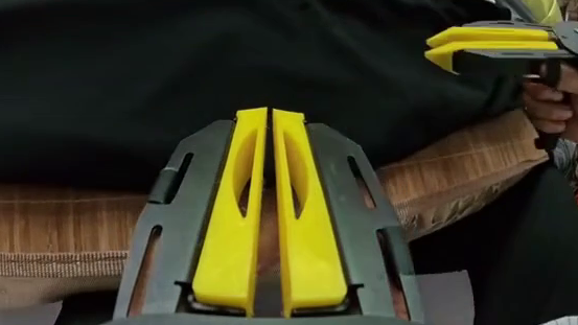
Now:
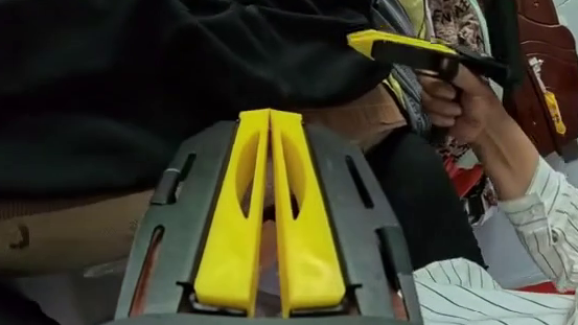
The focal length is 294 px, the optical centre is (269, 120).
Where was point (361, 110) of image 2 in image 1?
[511, 148]
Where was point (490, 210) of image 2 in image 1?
out of view
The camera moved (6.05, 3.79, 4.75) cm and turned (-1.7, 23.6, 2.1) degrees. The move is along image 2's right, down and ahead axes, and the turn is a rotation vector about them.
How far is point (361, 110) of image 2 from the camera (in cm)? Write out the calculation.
In image 1: (511, 148)
Lens distortion: too large to triangulate
Depth by eye ≈ 45.2 cm
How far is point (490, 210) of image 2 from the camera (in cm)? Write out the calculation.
In image 1: out of view, so can't triangulate
Depth by eye ≈ 91.8 cm
